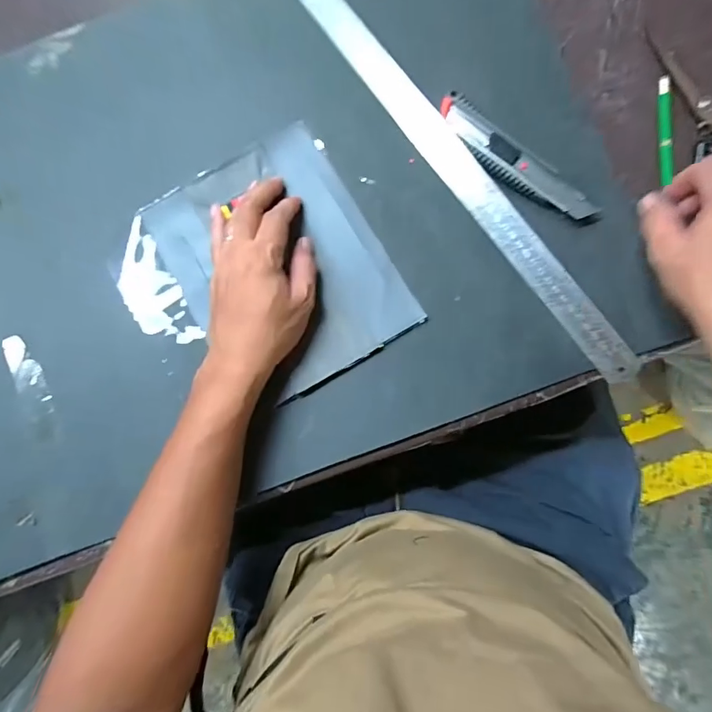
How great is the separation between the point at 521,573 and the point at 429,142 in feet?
1.25

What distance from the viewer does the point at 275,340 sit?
35.8 centimetres

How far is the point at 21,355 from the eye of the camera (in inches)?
16.19

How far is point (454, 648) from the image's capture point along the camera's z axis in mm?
272

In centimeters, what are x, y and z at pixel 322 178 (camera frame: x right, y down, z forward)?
(-3.0, -16.1, 41.1)

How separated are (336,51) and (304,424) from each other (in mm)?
349

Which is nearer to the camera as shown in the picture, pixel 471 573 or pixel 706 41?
pixel 471 573

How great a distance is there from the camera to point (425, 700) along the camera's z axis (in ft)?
0.80

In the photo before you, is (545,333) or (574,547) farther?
(574,547)

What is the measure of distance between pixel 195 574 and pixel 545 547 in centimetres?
33.3

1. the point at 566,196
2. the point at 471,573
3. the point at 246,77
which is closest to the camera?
the point at 471,573

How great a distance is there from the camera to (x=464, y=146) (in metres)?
0.40

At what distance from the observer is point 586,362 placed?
38.4cm

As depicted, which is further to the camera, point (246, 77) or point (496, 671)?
point (246, 77)

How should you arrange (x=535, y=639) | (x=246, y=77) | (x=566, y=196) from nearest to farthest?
(x=535, y=639) < (x=566, y=196) < (x=246, y=77)

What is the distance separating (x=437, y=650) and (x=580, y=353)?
255 millimetres

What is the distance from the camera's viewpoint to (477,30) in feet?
1.36

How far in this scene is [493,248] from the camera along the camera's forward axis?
0.40 m

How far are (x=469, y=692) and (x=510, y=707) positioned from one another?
0.073 feet

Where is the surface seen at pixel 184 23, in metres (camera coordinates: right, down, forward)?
(-0.168, -0.327, 0.447)

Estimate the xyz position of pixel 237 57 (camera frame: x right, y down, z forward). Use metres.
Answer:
(-0.115, -0.290, 0.441)

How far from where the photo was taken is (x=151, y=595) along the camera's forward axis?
0.975 feet

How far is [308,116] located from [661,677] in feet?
4.56
